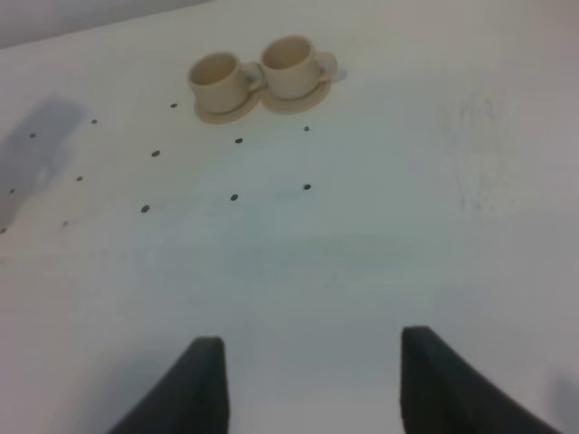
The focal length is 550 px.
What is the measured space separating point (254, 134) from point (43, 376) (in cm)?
25.7

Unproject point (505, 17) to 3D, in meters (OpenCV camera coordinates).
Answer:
(0.199, -0.187, 0.519)

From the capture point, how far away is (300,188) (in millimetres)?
444

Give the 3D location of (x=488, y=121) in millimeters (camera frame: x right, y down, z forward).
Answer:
(156, -77, 442)

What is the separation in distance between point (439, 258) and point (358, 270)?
0.179 ft

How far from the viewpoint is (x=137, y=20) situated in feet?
2.213

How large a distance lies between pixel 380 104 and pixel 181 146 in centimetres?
18.4

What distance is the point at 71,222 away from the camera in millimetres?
480

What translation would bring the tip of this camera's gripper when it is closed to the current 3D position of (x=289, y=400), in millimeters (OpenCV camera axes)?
(-4, 81, 218)

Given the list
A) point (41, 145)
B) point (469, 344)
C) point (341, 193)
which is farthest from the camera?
point (41, 145)

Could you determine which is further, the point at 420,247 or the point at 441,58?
the point at 441,58

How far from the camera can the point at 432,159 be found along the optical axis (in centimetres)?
43.0

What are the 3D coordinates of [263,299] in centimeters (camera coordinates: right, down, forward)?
(-1.9, 5.7, 38.6)

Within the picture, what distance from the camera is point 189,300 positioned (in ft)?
1.321

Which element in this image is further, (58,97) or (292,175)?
(58,97)

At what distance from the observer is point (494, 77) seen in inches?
18.59

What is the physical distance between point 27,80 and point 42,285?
1.010ft

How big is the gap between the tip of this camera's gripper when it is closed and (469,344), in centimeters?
24.0

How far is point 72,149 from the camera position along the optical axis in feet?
1.779

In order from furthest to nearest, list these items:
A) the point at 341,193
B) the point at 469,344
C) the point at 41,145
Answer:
the point at 41,145
the point at 341,193
the point at 469,344

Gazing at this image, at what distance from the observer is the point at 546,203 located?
1.253 ft

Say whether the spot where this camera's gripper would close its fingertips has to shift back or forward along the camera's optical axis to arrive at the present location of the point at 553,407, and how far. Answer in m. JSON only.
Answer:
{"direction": "back", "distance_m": 0.029}

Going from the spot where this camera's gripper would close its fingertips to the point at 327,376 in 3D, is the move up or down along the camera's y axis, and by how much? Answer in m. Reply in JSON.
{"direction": "down", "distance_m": 0.068}

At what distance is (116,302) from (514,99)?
0.354 m

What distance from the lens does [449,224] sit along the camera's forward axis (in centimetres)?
38.9

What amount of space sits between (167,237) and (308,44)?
203mm
